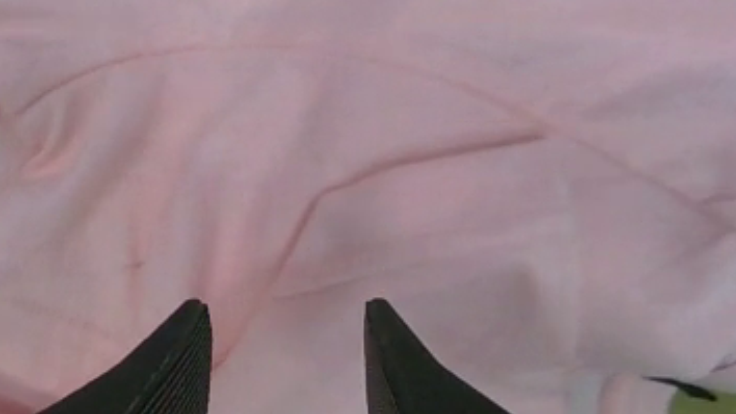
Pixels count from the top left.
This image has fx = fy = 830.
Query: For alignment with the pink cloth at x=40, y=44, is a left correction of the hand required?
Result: yes
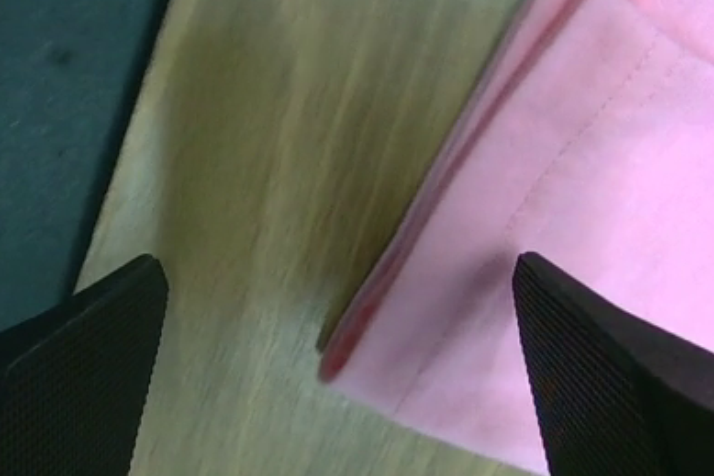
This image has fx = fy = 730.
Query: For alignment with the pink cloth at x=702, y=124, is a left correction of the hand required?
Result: no
